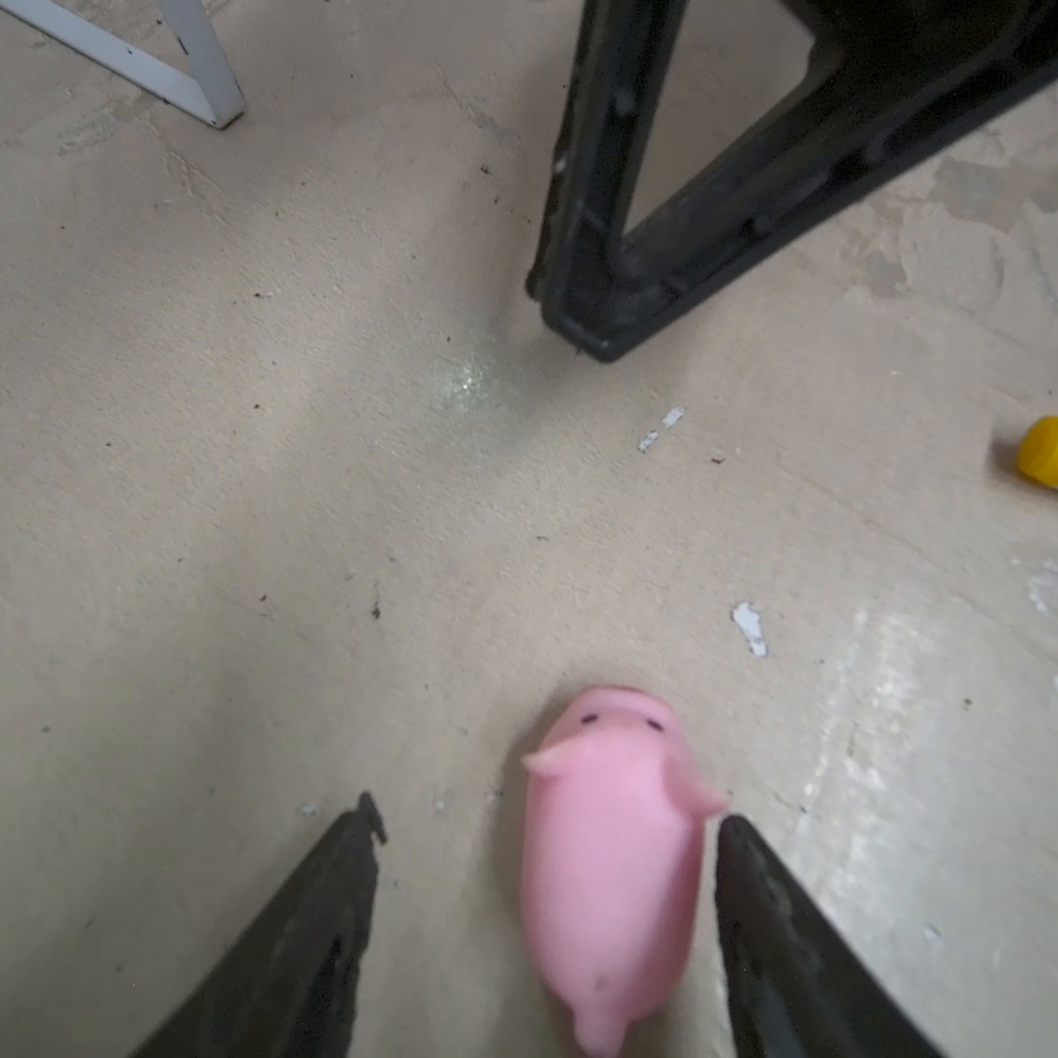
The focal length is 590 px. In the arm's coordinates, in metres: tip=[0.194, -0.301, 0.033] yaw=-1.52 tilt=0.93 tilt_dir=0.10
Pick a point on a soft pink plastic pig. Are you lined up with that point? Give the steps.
Soft pink plastic pig: at (623, 802)
Where the gripper would land if lowered vertically: (541, 853)
Offset right in the image ≈ 0.013 m
Offset up in the image ≈ 0.006 m
Image right, in the arm's axes = (cos(yaw), sin(yaw)) = (cos(-1.52), sin(-1.52)) = (0.051, -0.999)
Image up, in the arm's axes = (-sin(yaw), cos(yaw)) = (0.999, 0.051)
Move = offset right * image right + offset up * image up = 0.013 * (0.051, -0.999) + 0.006 * (0.999, 0.051) = (0.007, -0.013) m
New position = tip + move = (0.194, -0.301) + (0.007, -0.013) = (0.201, -0.314) m
Length of the move = sqrt(0.007^2 + (-0.013)^2) = 0.015 m
Lined up (within 0.02 m)? 0.015 < 0.02, so yes
